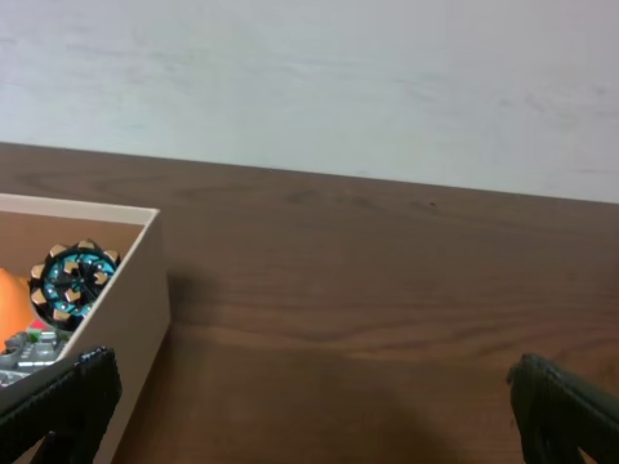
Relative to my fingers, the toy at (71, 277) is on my left.
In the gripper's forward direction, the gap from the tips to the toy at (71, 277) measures 12 centimetres.
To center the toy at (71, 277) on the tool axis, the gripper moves 13 centimetres to the left and 4 centimetres down.
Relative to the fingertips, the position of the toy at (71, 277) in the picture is higher.
